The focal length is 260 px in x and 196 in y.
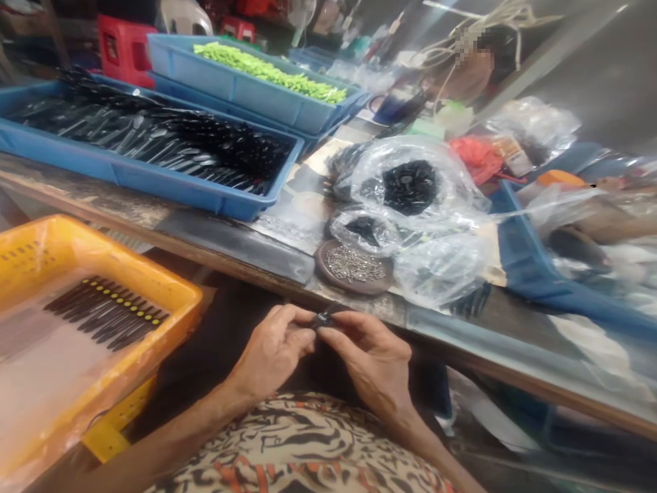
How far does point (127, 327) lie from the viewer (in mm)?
472

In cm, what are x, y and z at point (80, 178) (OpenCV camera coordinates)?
(-34.9, -12.9, 28.9)

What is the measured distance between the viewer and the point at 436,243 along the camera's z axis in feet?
1.319

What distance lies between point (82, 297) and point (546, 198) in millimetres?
962

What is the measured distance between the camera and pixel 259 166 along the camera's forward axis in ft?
1.427

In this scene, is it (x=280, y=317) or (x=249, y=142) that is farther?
(x=249, y=142)

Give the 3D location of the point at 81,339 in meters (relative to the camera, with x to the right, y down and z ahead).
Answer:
(-0.498, 0.256, 0.422)

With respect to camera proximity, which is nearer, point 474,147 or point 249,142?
point 249,142

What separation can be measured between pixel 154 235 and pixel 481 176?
99.2cm

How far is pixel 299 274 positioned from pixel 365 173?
0.242 meters

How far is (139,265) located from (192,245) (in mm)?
177

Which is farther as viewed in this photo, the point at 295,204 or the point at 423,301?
the point at 295,204

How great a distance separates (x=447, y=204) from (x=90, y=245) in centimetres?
63.7

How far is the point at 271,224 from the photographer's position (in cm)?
39.2

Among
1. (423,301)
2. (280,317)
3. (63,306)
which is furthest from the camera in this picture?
(63,306)

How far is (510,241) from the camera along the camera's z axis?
585 mm

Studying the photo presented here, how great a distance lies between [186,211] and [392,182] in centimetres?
39.2

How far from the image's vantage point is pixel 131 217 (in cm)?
28.6

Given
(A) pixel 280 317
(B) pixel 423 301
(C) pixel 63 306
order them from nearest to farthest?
(A) pixel 280 317 < (B) pixel 423 301 < (C) pixel 63 306

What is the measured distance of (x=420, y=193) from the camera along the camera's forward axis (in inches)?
21.09

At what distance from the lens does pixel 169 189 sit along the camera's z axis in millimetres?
309

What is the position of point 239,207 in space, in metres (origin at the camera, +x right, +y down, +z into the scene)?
(-0.122, -0.071, 0.333)

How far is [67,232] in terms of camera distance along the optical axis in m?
0.377
